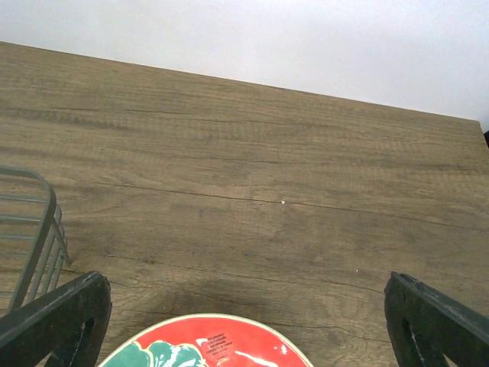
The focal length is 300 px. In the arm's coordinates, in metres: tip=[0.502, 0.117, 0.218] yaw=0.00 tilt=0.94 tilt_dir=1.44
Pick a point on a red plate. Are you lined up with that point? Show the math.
Red plate: pixel (204, 339)
Spot straight below the gripper: (213, 321)
Gap right in the picture ≈ -0.006 m
Gap up in the picture ≈ -0.013 m
Picture right, in the arm's axes = (cos(yaw), sin(yaw)) = (cos(0.00), sin(0.00)) = (1.000, 0.000)
Picture up, in the arm's axes = (-sin(yaw), cos(yaw)) = (0.000, 1.000)
Move = gap right * picture right + gap up * picture up = -0.006 * (1.000, 0.000) + (-0.013) * (0.000, 1.000) = (-0.006, -0.013) m
New position = tip + move = (0.502, 0.117) + (-0.006, -0.013) = (0.496, 0.104) m
Length of the move = sqrt((-0.006)^2 + (-0.013)^2) = 0.014 m
Lined up (within 0.02 m)? 0.014 < 0.02, so yes
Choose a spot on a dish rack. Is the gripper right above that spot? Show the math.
Dish rack: pixel (33, 258)
Spot straight below the gripper: (213, 321)
Gap right in the picture ≈ -0.107 m
Gap up in the picture ≈ 0.026 m
Picture right, in the arm's axes = (cos(yaw), sin(yaw)) = (cos(0.00), sin(0.00)) = (1.000, 0.000)
Picture up, in the arm's axes = (-sin(yaw), cos(yaw)) = (0.000, 1.000)
Move = gap right * picture right + gap up * picture up = -0.107 * (1.000, 0.000) + 0.026 * (0.000, 1.000) = (-0.107, 0.026) m
New position = tip + move = (0.502, 0.117) + (-0.107, 0.026) = (0.395, 0.143) m
Length of the move = sqrt((-0.107)^2 + 0.026^2) = 0.110 m
Lined up (within 0.02 m)? 0.110 >= 0.02, so no
